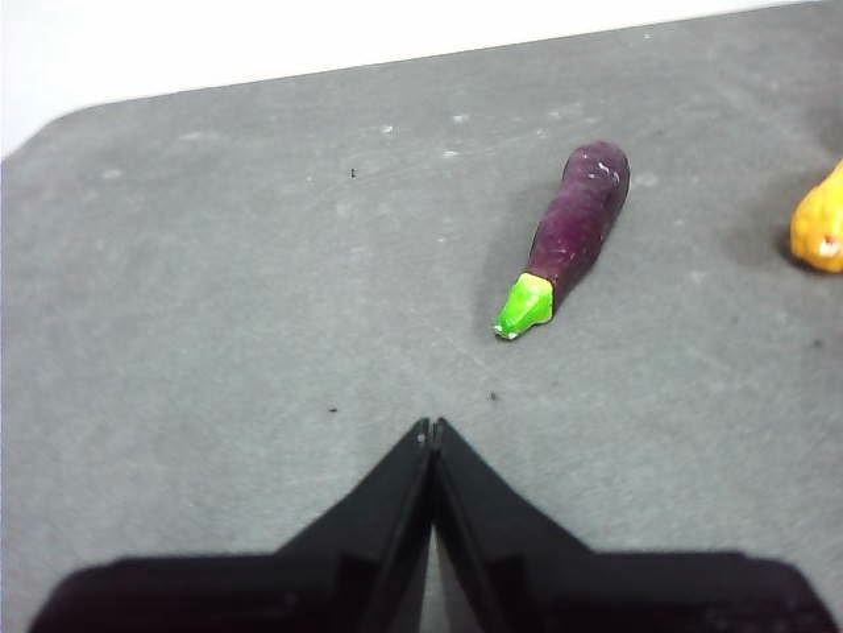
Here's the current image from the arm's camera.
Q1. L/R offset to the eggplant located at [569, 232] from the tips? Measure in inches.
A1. 2.8 inches to the right

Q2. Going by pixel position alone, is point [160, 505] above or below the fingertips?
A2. Below

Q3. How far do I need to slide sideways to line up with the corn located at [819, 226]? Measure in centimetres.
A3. 19.0 centimetres to the right

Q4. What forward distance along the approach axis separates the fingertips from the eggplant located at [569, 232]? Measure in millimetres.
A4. 194 millimetres

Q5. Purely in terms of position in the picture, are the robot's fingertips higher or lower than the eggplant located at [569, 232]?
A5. Lower

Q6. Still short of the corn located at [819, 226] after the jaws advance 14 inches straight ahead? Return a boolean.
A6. False

